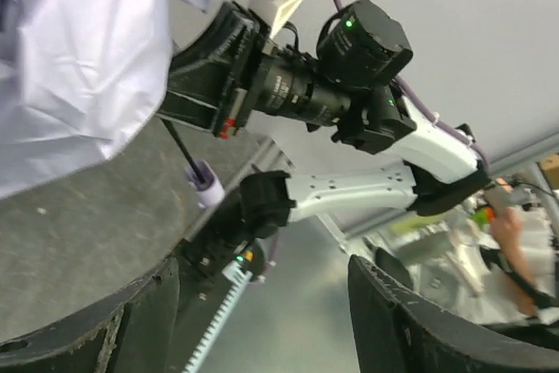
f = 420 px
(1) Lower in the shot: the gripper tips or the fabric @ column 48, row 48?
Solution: the gripper tips
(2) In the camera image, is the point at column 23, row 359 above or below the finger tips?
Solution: below
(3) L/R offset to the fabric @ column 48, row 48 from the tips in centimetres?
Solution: 11 to the left
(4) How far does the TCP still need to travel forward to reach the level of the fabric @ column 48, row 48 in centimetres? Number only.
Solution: 11
